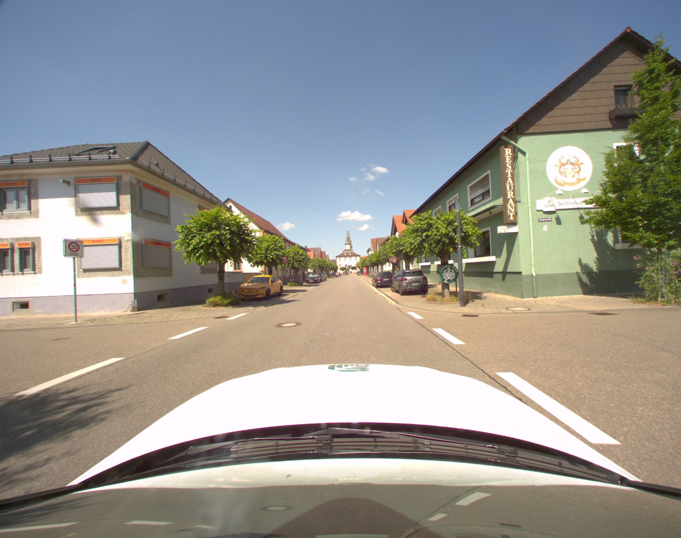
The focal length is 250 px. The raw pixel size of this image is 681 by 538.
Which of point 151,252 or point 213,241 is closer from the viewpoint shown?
point 213,241

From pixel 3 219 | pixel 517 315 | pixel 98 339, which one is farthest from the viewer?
pixel 3 219

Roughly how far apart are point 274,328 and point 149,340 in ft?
10.2

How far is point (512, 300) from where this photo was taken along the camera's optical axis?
1127 centimetres

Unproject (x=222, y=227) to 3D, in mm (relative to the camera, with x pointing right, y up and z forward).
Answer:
(-5798, 1875, 12075)

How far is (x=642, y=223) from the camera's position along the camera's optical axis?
28.9 feet

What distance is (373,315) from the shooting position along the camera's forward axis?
8706mm

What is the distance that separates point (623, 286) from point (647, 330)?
8188 millimetres

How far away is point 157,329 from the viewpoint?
7.97 meters

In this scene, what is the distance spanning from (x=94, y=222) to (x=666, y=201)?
73.8 feet

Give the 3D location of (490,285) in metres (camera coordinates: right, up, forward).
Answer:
(8.11, -1.00, 14.25)

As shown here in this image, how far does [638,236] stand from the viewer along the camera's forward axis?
8.87 meters

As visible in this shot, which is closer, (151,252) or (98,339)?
(98,339)

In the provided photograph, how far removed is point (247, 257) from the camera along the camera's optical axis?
46.8ft

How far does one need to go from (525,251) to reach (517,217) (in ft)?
5.10

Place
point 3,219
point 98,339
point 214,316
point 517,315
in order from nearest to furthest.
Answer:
1. point 98,339
2. point 517,315
3. point 214,316
4. point 3,219

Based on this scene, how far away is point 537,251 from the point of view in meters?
11.5

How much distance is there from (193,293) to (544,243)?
19674 millimetres

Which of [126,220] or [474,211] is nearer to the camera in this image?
[126,220]

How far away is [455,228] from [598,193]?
273 inches

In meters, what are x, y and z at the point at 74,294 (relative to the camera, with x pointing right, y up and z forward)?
(-12.78, -1.25, 12.04)

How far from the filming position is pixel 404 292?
15.7m

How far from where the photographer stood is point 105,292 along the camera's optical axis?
12.0 m
